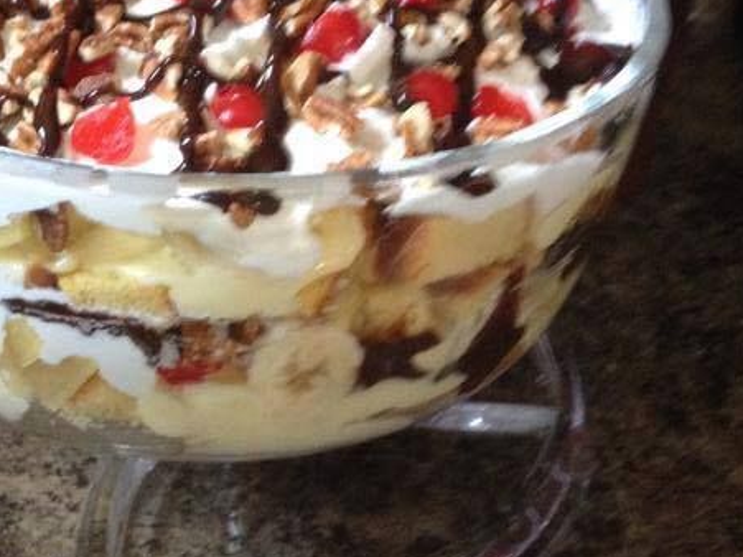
> From this vantage point, how far off is the banana slice at [305, 361]? A rough figure will do.
Somewhere near 0.54 meters.
> From this vantage point, how far off is the glass bowl rim at [206, 177]? A rough figure will do.
Somewhere near 0.51 meters.
> From this vantage point, how far off is the point at [409, 254]? A rough figure will do.
Somewhere near 0.53 meters.
> From this vantage point, how far off is the point at [94, 518]? A rough figure will do.
Somewhere near 0.62 meters.
> From this vantage point, how far off is the point at [177, 348]? A rough figure will do.
Somewhere near 0.54 meters.
> From this vantage point, how far off is the point at [289, 234]? A rough figure will do.
Somewhere near 0.52 meters.
> Distance, the glass bowl rim at [206, 177] to the banana slice at [305, 361]? A rough figure will do.
0.06 meters or so.
